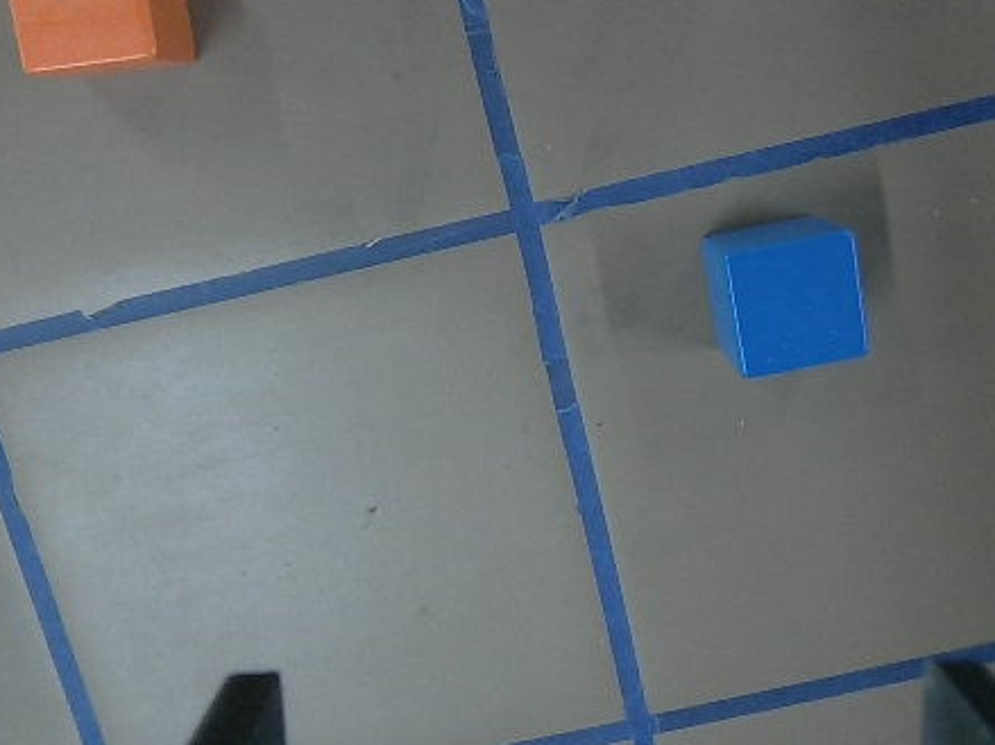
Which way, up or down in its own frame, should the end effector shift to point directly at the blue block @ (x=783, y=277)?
up
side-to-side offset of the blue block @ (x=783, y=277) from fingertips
right 8.5 centimetres
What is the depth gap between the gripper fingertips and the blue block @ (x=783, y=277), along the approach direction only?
around 23.5 centimetres
